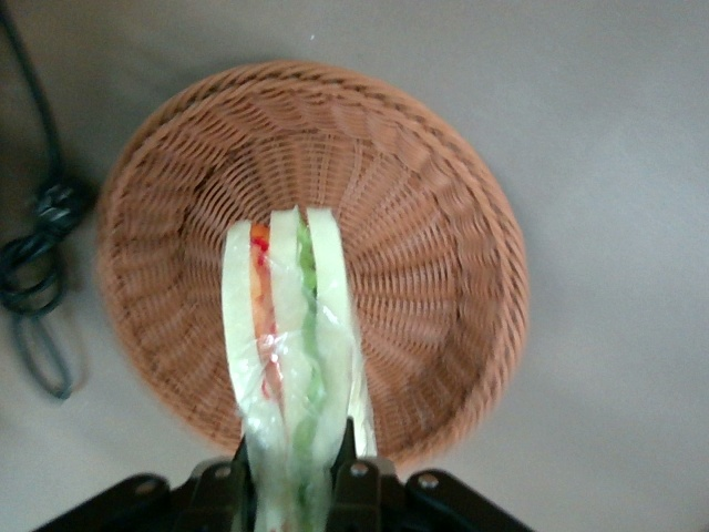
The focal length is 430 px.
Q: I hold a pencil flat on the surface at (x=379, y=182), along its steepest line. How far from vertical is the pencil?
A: about 81 deg
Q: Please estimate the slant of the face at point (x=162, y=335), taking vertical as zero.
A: about 38 deg
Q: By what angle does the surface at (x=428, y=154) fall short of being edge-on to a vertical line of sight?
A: about 29 deg
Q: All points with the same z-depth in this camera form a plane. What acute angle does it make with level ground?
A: about 21 deg
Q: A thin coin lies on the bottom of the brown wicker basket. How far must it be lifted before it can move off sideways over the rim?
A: about 4.0 centimetres
